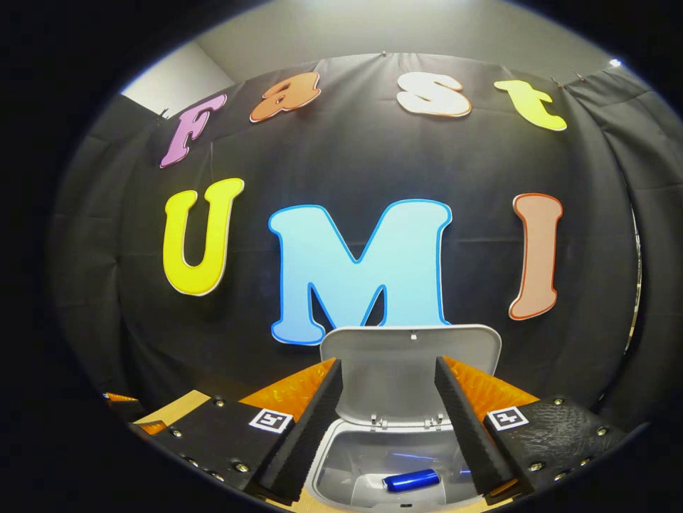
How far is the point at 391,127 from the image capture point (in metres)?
0.41

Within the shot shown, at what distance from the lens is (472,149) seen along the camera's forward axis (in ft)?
1.18

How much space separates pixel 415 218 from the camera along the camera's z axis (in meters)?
0.36

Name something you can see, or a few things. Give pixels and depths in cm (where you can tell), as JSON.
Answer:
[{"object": "blue pop can", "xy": [413, 481]}, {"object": "lid", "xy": [414, 363], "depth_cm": 19.5}, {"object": "bin", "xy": [357, 463]}]

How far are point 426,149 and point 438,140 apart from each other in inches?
1.71

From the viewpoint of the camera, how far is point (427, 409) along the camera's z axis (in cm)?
20.3

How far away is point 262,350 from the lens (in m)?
0.44

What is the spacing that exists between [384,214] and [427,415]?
0.36 metres

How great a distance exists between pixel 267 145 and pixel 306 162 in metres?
0.13

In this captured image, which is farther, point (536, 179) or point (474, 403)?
point (536, 179)

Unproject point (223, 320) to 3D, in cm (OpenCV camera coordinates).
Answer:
(-28.0, 16.0, 45.5)

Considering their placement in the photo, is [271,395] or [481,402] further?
[271,395]

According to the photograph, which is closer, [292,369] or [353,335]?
[353,335]

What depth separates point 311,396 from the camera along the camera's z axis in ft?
0.31

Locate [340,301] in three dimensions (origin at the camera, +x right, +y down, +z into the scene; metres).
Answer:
(-0.003, 0.087, 0.386)

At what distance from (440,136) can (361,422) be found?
0.59 meters

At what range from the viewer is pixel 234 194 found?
0.45 m

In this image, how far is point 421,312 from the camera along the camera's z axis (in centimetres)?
35.3
